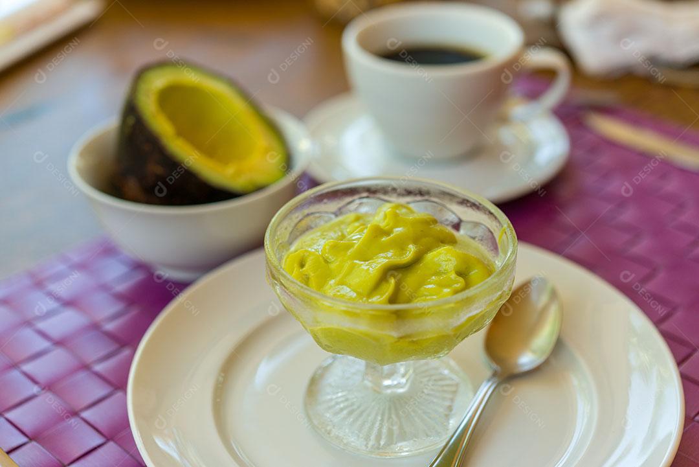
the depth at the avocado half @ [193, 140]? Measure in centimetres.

54.3cm

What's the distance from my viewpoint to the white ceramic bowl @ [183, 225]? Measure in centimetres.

49.1cm

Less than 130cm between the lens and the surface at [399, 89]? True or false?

true

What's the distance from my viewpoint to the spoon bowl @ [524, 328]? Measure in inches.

18.4in

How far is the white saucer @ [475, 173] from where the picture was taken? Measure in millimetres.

584mm

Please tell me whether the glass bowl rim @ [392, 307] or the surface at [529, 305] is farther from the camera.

the surface at [529, 305]

